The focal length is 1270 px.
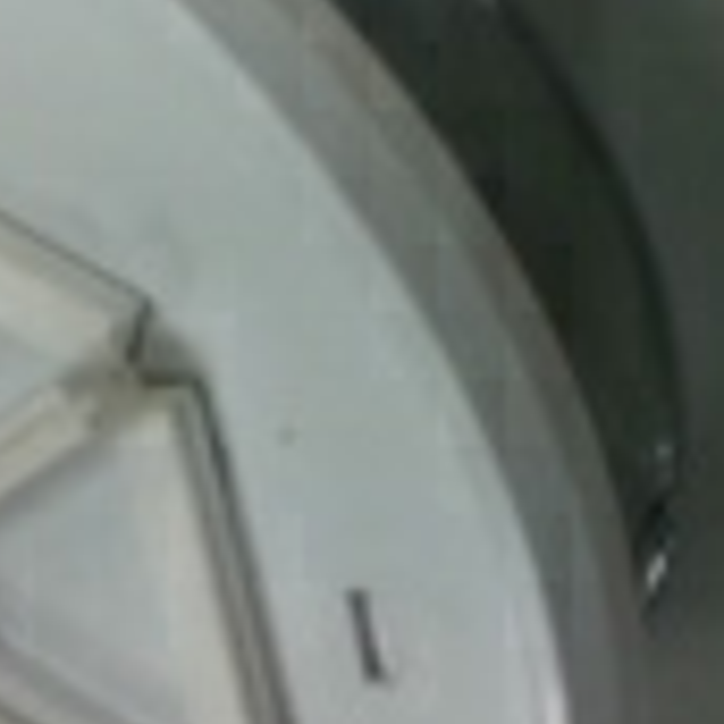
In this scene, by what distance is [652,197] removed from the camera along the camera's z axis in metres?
0.231

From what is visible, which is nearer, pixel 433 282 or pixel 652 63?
pixel 433 282

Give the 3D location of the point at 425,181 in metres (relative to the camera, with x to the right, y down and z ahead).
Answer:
(0.008, -0.022, 0.152)

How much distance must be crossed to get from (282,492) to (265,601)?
2.0 centimetres

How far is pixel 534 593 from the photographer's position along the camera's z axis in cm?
15.5

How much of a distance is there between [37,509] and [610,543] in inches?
3.52

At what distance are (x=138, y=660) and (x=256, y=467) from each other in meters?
0.046

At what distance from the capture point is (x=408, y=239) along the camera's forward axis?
0.489 ft

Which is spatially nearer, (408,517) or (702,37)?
(408,517)

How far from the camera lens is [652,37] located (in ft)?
0.721

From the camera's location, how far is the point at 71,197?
173 mm

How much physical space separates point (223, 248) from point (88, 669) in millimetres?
84

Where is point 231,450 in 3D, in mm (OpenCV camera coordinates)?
(-18, 12, 179)

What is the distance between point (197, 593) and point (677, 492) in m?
0.112

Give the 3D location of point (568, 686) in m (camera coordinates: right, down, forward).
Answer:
(0.026, 0.041, 0.159)

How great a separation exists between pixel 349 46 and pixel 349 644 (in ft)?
0.272

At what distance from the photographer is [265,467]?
17.7cm

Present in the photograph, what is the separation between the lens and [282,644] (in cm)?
18.8

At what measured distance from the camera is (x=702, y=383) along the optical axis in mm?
243

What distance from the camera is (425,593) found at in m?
0.169
